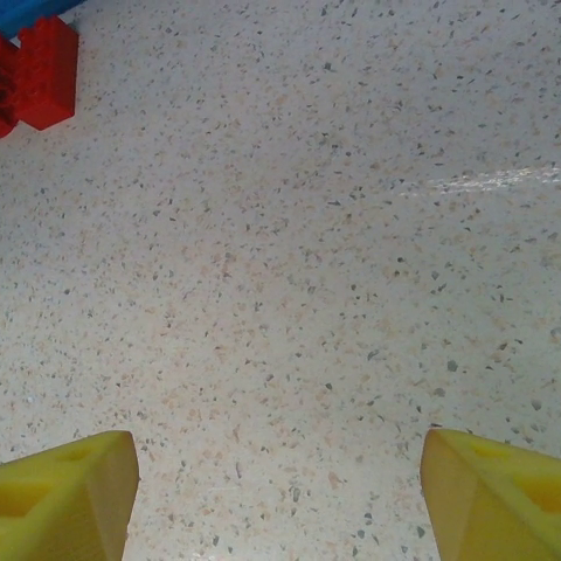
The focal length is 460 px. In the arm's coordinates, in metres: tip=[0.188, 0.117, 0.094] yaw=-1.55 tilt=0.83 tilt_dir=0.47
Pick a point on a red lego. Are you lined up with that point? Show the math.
Red lego: pixel (16, 84)
Spot straight below the gripper: (378, 433)
Error right in the picture ≈ -0.219 m
Error up in the picture ≈ 0.217 m
Picture right, in the arm's axes = (cos(yaw), sin(yaw)) = (cos(-1.55), sin(-1.55)) = (0.021, -1.000)
Picture up, in the arm's axes = (-sin(yaw), cos(yaw)) = (1.000, 0.021)
Move = error right · picture right + error up · picture up = -0.219 · (0.021, -1.000) + 0.217 · (1.000, 0.021) = (0.212, 0.224) m
Target = tip + move = (0.188, 0.117) + (0.212, 0.224) = (0.400, 0.341) m
Distance to move = √(0.212² + 0.224²) = 0.308 m
Lined up (within 0.02 m)? 0.308 ≥ 0.02, so no
